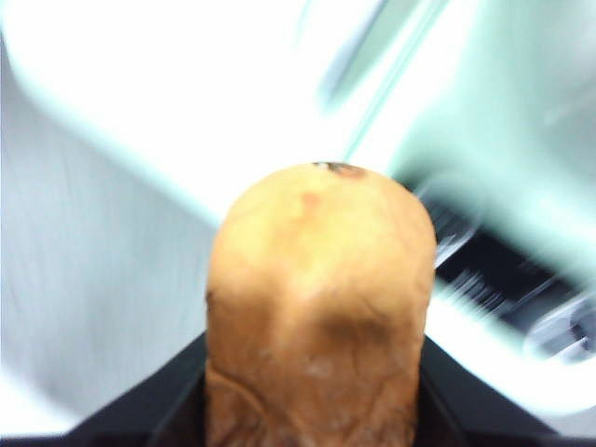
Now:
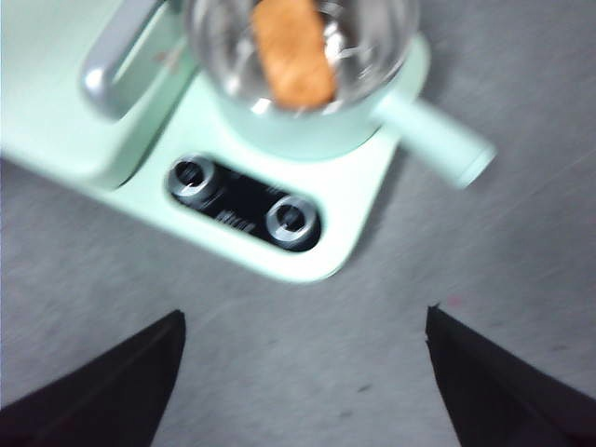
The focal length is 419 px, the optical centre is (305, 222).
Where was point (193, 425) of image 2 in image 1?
out of view
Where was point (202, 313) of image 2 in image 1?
hidden
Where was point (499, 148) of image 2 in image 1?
out of view
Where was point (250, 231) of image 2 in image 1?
[503, 315]
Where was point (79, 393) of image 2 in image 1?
on the gripper
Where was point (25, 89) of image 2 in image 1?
[135, 35]
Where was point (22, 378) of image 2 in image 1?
hidden
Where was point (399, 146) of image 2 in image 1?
out of view
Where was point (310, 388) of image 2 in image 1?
out of view
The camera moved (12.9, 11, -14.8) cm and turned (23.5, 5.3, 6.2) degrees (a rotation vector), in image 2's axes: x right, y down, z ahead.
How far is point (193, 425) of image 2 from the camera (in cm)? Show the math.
Same point in image 1: out of view, so can't triangulate
Depth ≈ 34.3 cm
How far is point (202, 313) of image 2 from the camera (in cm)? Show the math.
Same point in image 1: hidden, so can't triangulate
Depth ≈ 36.8 cm
